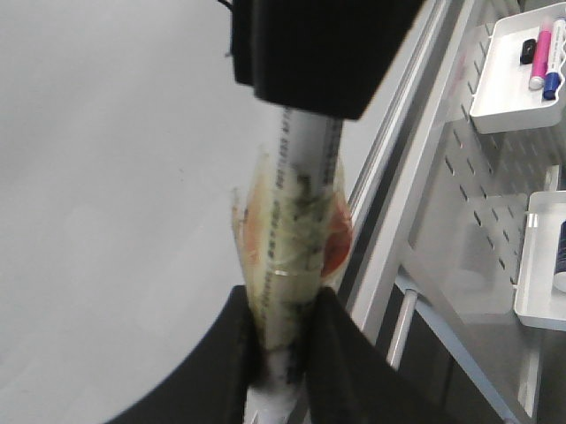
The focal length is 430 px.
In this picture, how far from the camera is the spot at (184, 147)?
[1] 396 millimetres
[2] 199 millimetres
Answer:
[2]
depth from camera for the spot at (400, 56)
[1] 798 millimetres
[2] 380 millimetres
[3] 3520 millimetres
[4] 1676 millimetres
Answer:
[2]
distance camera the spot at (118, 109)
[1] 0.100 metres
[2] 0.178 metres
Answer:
[2]
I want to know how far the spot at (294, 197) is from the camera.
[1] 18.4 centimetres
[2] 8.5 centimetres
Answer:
[2]
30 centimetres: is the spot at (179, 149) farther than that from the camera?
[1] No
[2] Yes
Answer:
[1]
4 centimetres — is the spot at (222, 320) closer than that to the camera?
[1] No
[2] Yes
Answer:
[1]
